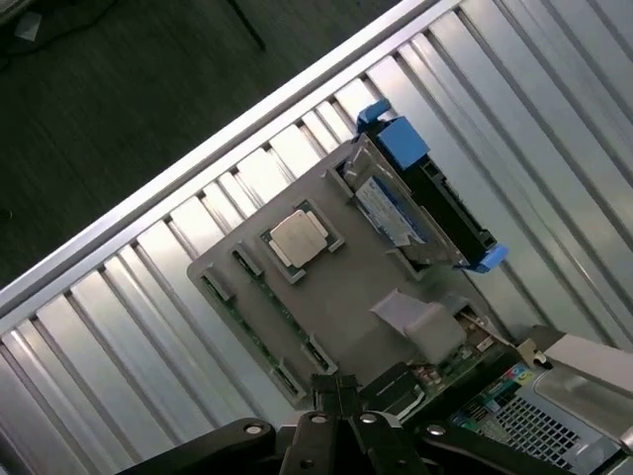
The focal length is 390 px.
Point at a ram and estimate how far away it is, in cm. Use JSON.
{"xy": [246, 328], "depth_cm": 35.7}
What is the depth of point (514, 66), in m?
0.393
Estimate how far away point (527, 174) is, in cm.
39.2
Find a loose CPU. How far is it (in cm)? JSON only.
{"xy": [298, 238], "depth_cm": 35.8}
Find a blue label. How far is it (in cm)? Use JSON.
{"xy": [401, 209], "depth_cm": 26.1}
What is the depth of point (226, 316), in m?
0.370
